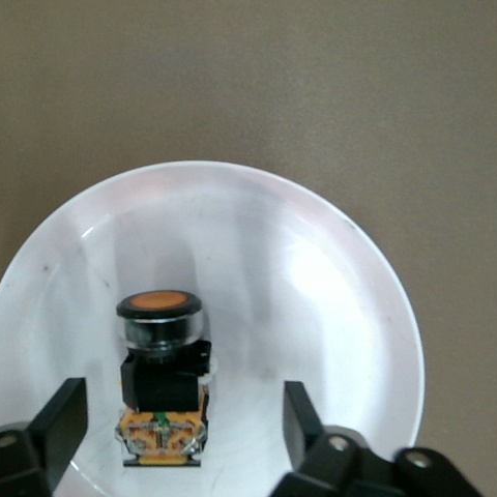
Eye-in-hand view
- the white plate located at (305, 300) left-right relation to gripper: right
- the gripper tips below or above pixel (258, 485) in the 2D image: above
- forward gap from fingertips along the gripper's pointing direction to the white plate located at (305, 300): 0.014 m
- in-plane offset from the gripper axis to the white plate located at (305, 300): right: 0.050 m; up: 0.036 m
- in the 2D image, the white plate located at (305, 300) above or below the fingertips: above
